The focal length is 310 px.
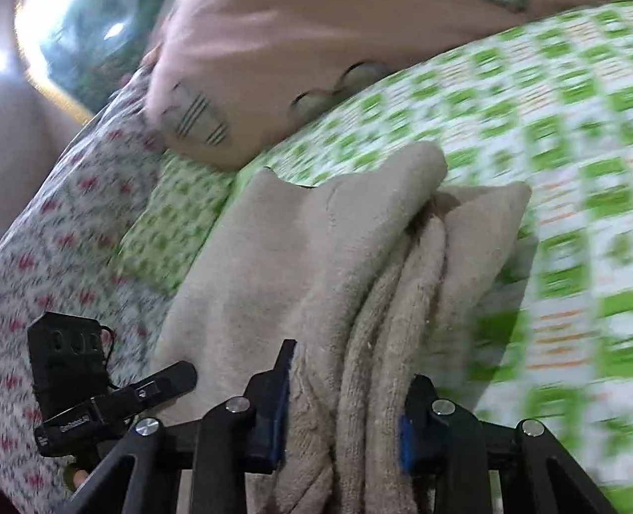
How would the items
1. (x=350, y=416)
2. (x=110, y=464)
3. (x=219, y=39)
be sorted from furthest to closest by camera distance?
(x=219, y=39) → (x=350, y=416) → (x=110, y=464)

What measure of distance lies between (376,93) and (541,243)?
0.975 ft

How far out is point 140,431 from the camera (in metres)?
0.066

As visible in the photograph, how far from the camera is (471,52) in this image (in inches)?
10.14

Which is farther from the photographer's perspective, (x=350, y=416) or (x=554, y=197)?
(x=554, y=197)

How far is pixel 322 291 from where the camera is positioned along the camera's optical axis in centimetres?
11.5

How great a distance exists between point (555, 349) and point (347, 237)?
124 mm

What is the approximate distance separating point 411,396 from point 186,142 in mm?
770

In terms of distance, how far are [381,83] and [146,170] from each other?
0.643 m

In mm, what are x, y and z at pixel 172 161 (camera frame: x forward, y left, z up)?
(736, 389, 256)

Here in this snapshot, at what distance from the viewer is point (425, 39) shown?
0.969ft

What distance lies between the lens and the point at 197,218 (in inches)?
28.00

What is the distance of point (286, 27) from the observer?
33.4cm

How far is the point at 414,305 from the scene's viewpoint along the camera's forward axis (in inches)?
3.98

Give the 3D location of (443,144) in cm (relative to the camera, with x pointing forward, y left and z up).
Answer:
(25.3, -11.5, 10.5)

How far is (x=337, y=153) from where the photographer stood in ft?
1.282

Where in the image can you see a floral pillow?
[43,239]
